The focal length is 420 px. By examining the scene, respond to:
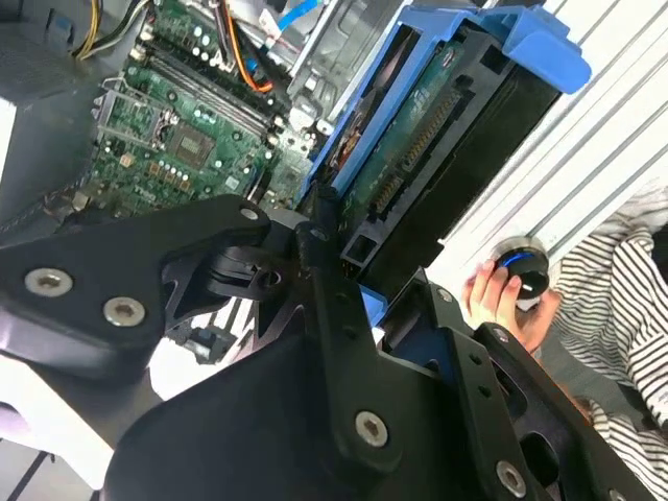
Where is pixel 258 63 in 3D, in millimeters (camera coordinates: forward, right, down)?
(350, -62, -157)

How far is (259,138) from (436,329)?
14.77 inches

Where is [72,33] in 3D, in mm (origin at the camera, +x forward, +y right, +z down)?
(407, -258, -213)

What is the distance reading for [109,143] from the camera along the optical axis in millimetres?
445

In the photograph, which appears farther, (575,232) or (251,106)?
(575,232)

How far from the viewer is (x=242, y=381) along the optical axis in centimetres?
6.9

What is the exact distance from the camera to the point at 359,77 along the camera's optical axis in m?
0.416

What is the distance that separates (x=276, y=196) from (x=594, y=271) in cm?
59.8

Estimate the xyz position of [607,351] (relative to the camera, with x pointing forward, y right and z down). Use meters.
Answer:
(0.803, 0.541, 0.201)

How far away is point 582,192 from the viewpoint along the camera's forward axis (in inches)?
18.69

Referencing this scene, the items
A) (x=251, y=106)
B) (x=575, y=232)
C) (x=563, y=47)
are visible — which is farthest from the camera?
(x=575, y=232)

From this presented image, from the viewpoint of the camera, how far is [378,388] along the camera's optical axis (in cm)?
7.1

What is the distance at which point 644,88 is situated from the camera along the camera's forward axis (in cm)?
41.4

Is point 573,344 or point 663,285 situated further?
point 573,344

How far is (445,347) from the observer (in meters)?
0.096

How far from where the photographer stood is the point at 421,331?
0.113 m

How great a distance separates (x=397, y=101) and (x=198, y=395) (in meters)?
0.106

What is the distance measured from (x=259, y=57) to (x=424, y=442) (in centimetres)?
34.7

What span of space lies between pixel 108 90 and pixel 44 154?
0.284 feet

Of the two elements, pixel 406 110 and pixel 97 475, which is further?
pixel 406 110

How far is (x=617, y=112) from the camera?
0.427m

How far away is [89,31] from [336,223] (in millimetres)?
402

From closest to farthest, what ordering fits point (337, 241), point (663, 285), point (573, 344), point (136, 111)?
point (337, 241), point (136, 111), point (663, 285), point (573, 344)
